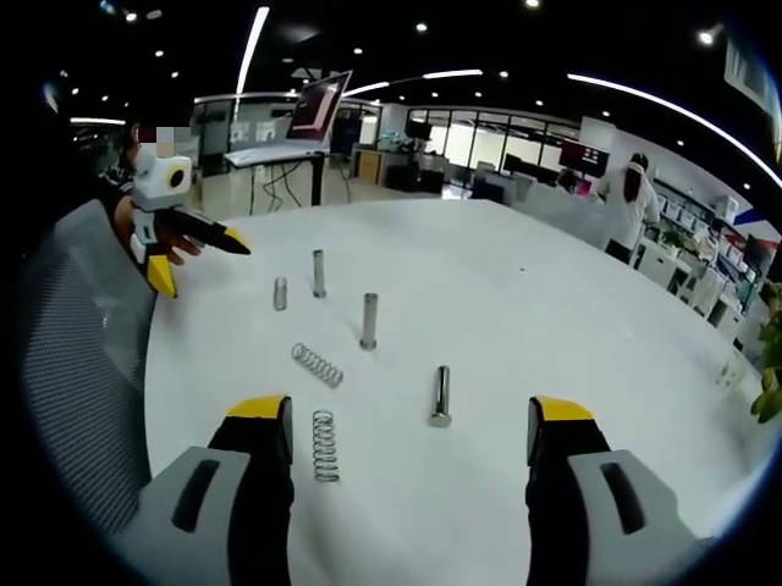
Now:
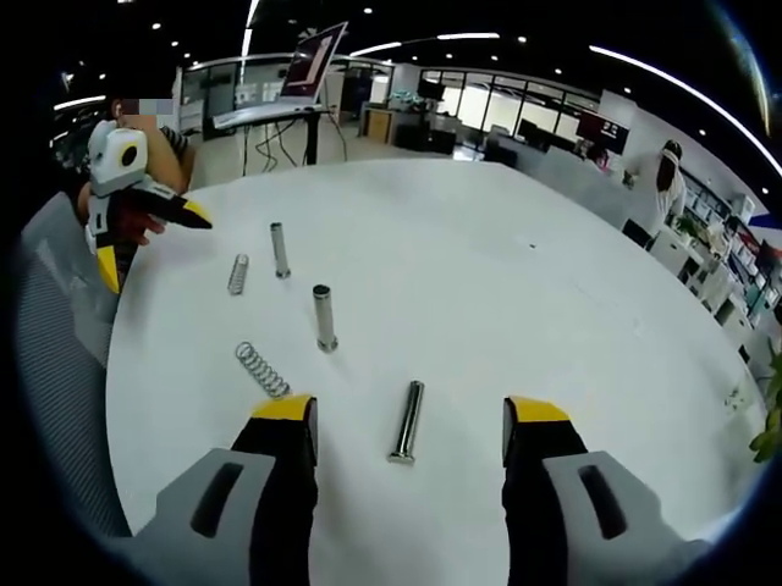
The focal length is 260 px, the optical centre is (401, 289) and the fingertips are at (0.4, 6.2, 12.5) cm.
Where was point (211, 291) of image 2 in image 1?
[255, 307]
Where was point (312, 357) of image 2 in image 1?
[355, 354]
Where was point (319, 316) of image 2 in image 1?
[365, 319]
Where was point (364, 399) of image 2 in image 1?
[403, 382]
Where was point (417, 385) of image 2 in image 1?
[443, 368]
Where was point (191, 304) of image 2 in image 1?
[236, 317]
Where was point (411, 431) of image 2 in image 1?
[445, 398]
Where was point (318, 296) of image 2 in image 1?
[368, 300]
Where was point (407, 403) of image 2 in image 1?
[438, 381]
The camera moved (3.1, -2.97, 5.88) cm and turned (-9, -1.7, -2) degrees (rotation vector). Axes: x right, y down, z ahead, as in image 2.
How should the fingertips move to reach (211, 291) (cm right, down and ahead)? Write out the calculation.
In image 1: (255, 307)
Lens distortion: too large to triangulate
Depth by eye ≈ 21.4 cm
Right of the camera ≈ -19.4 cm
Down from the camera ≈ 0.2 cm
From the fingertips = (right, down, depth) − fingertips = (-19.4, 0.2, 21.4) − (0.4, 6.2, 12.5) = (-19.8, -6.0, 8.9) cm
Would the fingertips close on that exact spot? no
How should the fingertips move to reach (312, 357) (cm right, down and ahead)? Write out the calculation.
In image 1: (355, 354)
Lens distortion: too large to triangulate
Depth by eye ≈ 18.4 cm
Right of the camera ≈ -6.8 cm
Down from the camera ≈ 5.1 cm
From the fingertips = (right, down, depth) − fingertips = (-6.8, 5.1, 18.4) − (0.4, 6.2, 12.5) = (-7.2, -1.1, 5.9) cm
Would the fingertips close on that exact spot? no
